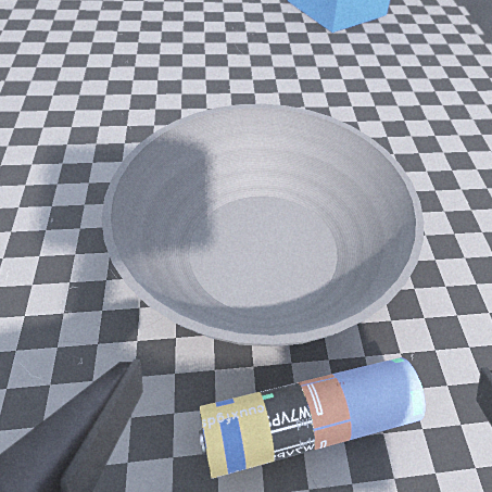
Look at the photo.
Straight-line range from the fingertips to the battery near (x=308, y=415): 1.4 inches.
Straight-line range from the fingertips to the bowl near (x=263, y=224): 4.2 inches.
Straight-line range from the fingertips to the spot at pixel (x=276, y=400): 1.5 inches.
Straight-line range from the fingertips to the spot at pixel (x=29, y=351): 4.5 inches.
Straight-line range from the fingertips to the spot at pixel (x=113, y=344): 3.7 inches.
